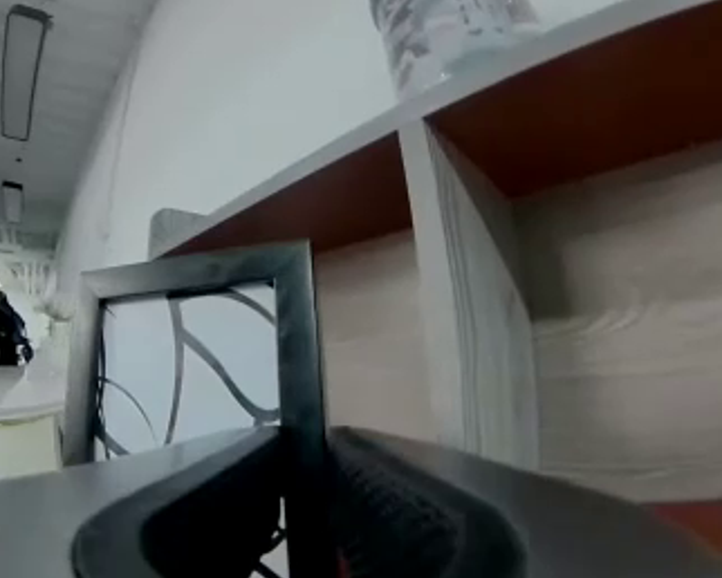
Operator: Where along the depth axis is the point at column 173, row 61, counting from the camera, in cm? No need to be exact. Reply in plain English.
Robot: The camera sees the point at column 173, row 61 at a depth of 77 cm.
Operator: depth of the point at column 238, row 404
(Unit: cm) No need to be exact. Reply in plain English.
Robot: The camera is separated from the point at column 238, row 404 by 12 cm.
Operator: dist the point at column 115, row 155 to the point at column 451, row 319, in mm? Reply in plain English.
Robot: The straight-line distance between the point at column 115, row 155 and the point at column 451, row 319 is 1605 mm.
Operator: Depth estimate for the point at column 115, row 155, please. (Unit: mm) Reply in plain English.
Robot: Looking through the camera, the point at column 115, row 155 is about 1155 mm away.
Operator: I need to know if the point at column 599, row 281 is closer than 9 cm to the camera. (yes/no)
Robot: No.
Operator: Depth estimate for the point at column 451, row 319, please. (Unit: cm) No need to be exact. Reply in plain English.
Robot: The point at column 451, row 319 sits 11 cm from the camera.
